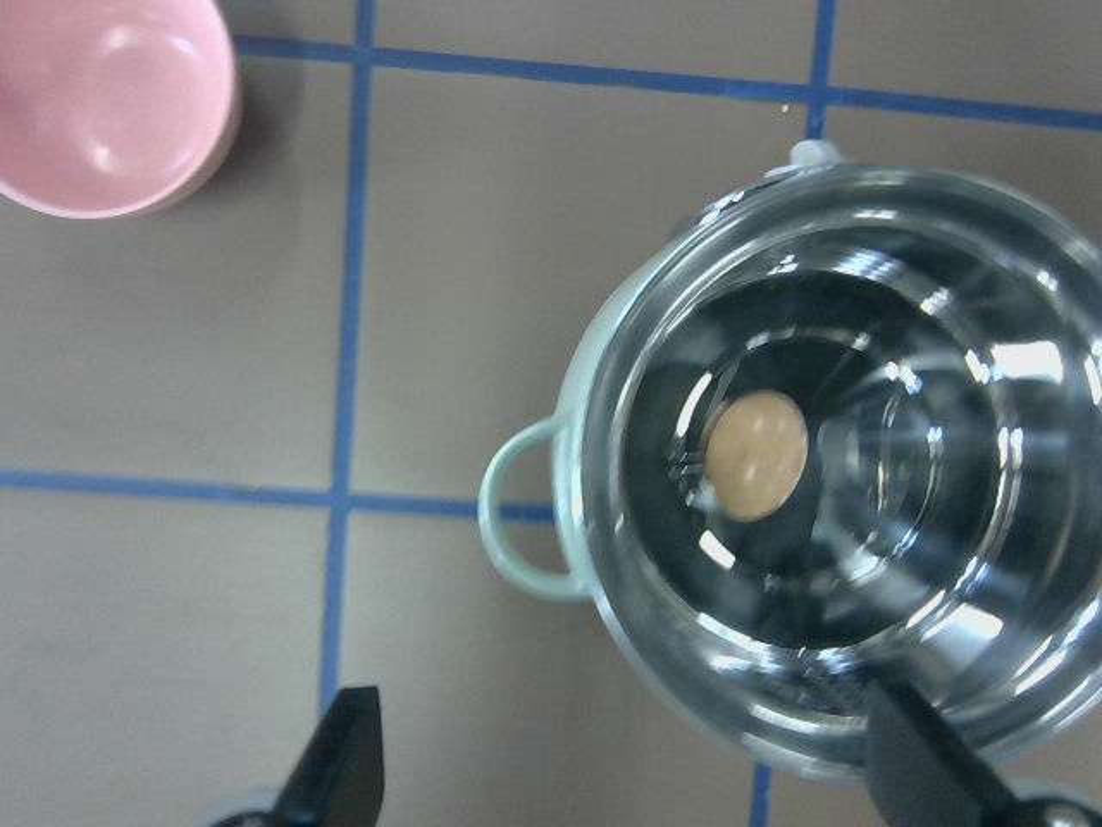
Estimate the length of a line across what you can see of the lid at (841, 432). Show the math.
True span ≈ 24.1 cm
Edge pixels: (841, 166), (841, 776)
Apparent span = 776 - 166 = 610 px
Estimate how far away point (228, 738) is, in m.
0.431
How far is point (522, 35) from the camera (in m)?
0.423
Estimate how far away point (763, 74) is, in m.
0.428
